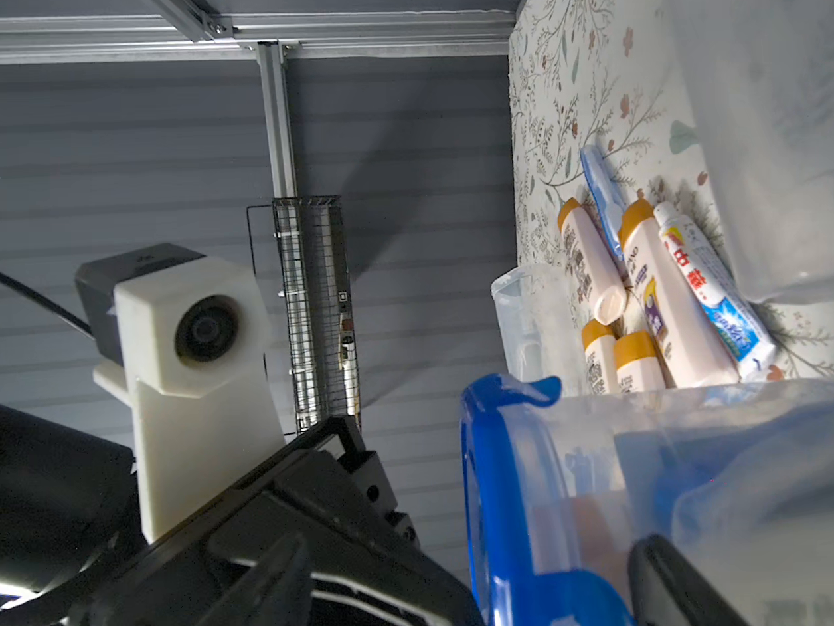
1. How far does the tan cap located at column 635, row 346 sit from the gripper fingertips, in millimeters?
238
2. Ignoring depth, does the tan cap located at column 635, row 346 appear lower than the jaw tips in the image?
no
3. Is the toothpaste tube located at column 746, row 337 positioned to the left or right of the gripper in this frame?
right
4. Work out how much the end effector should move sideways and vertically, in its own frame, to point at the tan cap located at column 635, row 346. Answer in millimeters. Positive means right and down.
[107, 73]
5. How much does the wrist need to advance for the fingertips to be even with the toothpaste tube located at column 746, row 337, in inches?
4.7
